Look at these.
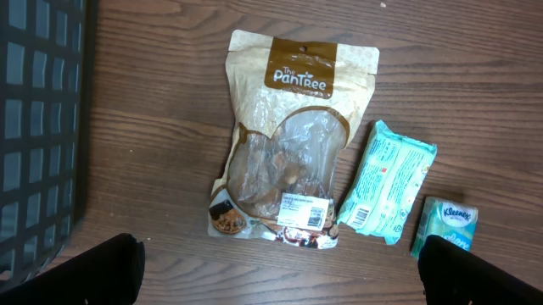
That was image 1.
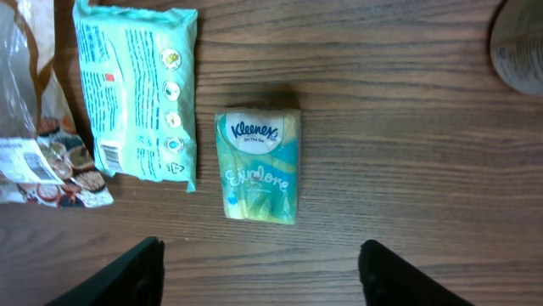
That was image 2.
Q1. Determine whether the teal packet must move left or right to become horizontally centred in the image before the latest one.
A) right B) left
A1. B

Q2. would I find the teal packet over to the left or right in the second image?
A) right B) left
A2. B

